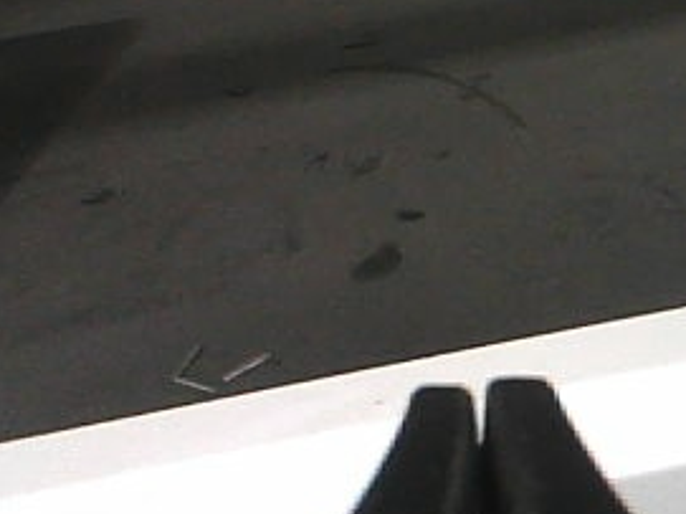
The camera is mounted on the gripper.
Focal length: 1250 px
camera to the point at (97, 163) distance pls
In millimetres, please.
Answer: roughly 631 millimetres
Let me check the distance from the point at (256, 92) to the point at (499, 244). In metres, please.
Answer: roughly 0.243 metres
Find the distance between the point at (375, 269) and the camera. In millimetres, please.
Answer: roughly 477 millimetres
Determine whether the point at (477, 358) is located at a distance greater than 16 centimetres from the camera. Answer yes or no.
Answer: yes
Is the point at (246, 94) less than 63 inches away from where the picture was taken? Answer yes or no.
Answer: yes
